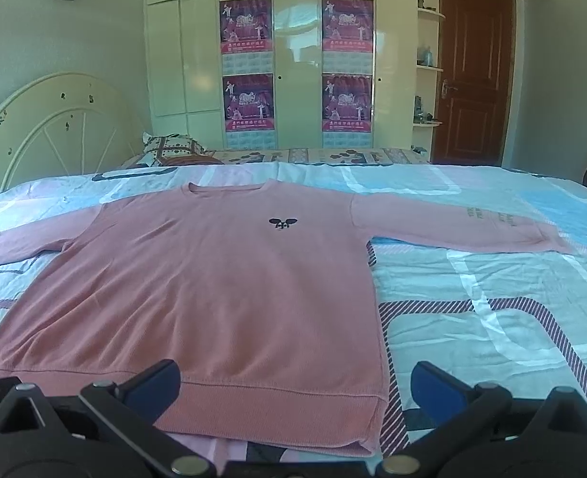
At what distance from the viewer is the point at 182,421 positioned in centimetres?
25.2

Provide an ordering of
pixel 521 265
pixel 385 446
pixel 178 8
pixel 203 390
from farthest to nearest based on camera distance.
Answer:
pixel 178 8, pixel 521 265, pixel 203 390, pixel 385 446

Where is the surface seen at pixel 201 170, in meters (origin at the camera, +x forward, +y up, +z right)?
(0.865, 0.174, -0.229)

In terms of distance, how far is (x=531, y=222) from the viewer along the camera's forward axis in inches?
21.61

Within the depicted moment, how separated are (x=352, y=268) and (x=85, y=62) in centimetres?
202.0

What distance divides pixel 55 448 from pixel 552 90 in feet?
11.84

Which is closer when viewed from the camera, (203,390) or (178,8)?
(203,390)

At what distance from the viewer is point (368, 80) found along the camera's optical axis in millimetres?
2557

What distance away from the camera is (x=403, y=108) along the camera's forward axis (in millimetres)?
2657

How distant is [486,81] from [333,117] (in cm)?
171.2

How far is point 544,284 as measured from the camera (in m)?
0.41

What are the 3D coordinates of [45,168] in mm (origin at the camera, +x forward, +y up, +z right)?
(1319, 355, -1124)

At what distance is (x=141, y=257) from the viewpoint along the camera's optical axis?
490 mm

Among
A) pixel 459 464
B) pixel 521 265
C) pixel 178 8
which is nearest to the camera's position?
pixel 459 464

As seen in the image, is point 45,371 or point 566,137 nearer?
point 45,371

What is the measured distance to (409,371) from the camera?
0.30 metres

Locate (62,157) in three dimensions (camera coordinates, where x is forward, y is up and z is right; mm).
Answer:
(1449, 429, -1120)

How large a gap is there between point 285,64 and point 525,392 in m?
2.69

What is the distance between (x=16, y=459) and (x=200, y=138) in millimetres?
2896

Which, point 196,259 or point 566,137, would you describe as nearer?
point 196,259

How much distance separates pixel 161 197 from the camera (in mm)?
695

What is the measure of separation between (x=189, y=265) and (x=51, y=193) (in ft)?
2.08

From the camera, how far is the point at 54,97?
1.32 meters
